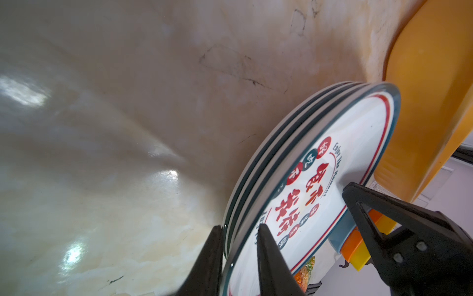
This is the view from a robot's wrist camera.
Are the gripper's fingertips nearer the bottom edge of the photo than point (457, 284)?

No.

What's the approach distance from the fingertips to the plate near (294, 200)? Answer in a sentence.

Measured along the approach axis, the fingertips are short of the plate near (294, 200) by 0.052m.

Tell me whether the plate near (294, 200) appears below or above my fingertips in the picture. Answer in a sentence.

The plate near (294, 200) appears above the fingertips in the picture.

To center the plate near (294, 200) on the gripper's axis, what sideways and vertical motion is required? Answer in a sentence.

To line the gripper up with the plate near (294, 200) in its own frame, it should move 0.054m right and 0.027m down.

